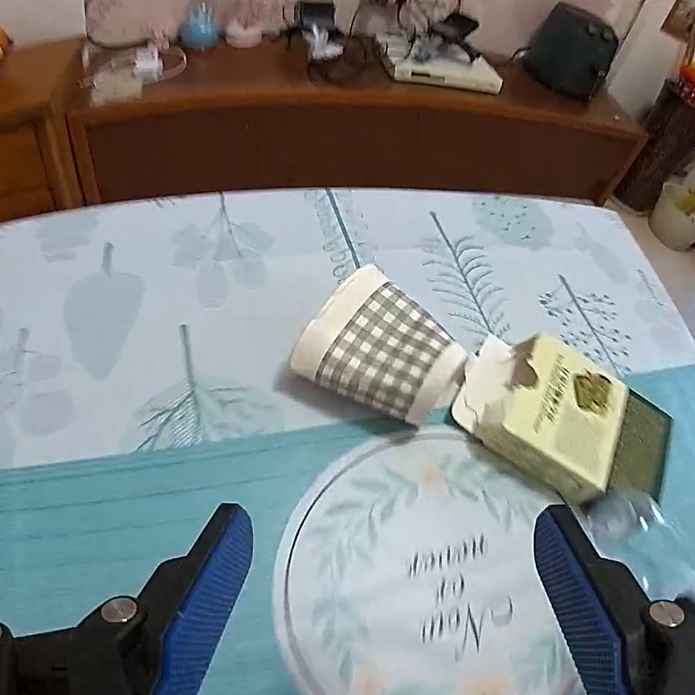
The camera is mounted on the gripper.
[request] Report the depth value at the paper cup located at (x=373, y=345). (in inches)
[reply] That's 11.0 in.
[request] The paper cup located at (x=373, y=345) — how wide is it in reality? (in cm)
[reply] Around 8.6 cm across.
